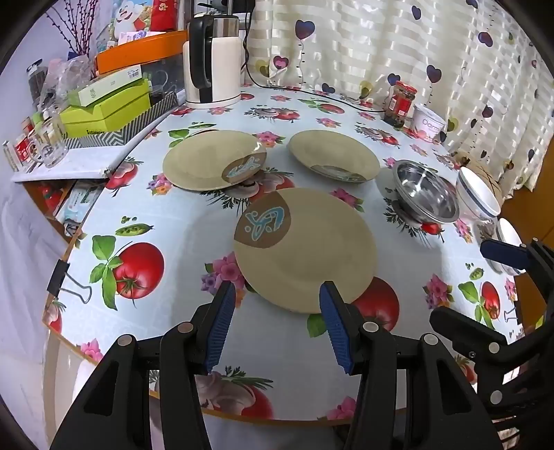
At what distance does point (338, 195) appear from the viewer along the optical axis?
10.82 inches

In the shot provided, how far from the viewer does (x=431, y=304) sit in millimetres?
190

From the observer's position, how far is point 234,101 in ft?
1.450

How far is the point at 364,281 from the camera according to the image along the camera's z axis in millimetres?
191

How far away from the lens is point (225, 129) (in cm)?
35.7

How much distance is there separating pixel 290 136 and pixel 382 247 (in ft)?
0.822

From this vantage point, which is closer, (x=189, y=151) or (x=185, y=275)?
(x=185, y=275)

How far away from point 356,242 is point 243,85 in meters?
0.608

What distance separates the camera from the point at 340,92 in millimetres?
561

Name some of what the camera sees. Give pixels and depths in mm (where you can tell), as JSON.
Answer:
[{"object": "white tub", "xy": [428, 123], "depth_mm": 428}, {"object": "curtain", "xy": [416, 52]}, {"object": "kettle", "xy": [213, 59], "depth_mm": 328}, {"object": "flowered tablecloth", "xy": [166, 242], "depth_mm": 212}, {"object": "striped bowl", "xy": [480, 194]}, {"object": "steel bowl", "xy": [426, 192], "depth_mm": 281}]

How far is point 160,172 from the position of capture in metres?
0.278

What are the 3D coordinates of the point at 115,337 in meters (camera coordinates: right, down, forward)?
(-0.155, 0.102, 0.144)

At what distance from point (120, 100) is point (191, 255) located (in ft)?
1.292

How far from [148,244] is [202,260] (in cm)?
7.1

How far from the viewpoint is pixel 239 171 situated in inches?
10.37

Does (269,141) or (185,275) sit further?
(269,141)

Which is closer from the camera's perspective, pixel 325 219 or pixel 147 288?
pixel 147 288

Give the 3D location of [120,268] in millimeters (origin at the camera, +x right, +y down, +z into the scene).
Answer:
(-170, 39, 187)
